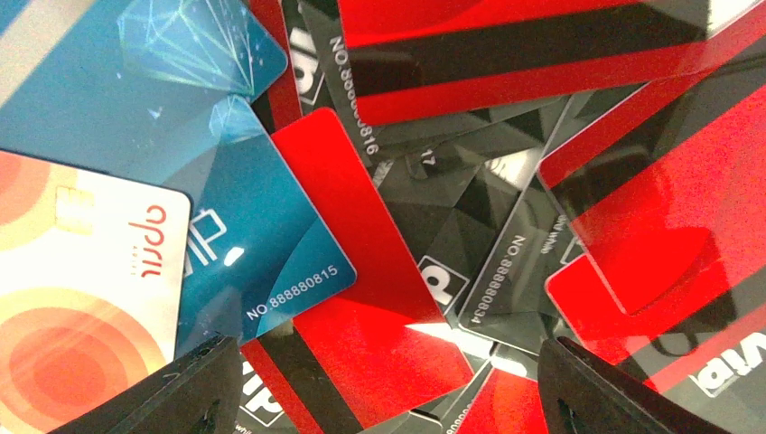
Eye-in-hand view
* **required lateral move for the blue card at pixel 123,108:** left
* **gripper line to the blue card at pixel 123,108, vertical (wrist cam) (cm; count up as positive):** 5.6
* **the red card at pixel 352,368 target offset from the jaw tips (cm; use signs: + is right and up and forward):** (-1.1, -1.3, 0.9)
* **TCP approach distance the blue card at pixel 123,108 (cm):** 1.8
